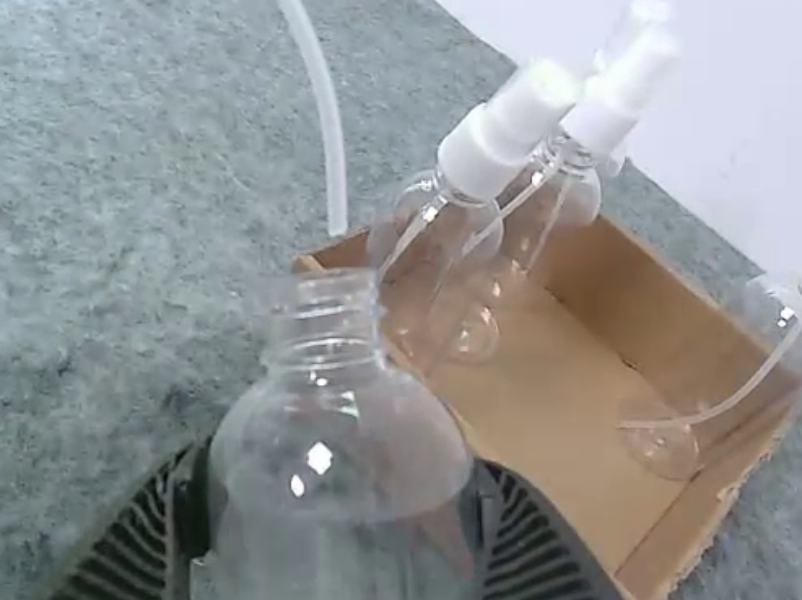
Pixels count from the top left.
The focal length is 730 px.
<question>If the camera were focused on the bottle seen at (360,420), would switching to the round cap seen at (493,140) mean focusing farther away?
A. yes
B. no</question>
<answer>A</answer>
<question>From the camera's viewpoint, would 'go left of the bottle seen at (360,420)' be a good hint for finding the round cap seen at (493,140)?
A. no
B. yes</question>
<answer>A</answer>
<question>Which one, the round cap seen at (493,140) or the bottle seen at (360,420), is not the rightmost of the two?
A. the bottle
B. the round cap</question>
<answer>A</answer>
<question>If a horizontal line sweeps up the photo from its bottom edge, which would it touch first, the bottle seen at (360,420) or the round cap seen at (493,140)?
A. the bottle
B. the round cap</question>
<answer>A</answer>
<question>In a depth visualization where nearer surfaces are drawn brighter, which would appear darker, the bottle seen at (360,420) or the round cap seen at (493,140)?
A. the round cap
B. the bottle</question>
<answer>A</answer>
